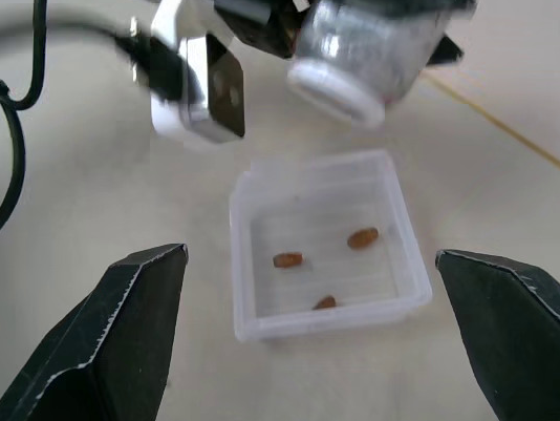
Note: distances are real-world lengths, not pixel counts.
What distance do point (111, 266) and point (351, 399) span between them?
0.608ft

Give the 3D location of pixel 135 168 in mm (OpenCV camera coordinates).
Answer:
(-114, -33, 327)

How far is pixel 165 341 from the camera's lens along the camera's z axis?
8.4 centimetres

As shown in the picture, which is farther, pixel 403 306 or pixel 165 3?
pixel 403 306

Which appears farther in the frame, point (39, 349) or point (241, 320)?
point (241, 320)

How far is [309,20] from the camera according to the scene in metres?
0.151

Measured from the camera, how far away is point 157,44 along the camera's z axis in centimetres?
15.8

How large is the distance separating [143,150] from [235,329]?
171 mm

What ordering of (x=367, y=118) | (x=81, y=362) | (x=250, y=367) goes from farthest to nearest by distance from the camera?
(x=250, y=367)
(x=367, y=118)
(x=81, y=362)

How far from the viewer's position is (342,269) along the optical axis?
26.2 cm

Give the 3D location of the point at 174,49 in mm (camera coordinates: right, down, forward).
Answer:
(-41, -62, 162)

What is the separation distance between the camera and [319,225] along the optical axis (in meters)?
0.282

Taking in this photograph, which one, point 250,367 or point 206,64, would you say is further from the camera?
point 250,367

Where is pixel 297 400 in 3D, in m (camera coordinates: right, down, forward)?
(0.010, 0.104, 0.224)

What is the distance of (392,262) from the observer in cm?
25.9

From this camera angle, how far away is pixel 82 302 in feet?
0.223

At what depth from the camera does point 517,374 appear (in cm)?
7.2

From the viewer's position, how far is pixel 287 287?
0.852ft

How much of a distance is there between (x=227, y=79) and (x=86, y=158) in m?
0.212

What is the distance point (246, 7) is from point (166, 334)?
133 mm

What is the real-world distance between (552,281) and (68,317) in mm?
81

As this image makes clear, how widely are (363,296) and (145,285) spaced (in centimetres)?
19.5

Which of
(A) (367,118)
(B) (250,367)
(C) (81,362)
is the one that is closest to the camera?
(C) (81,362)
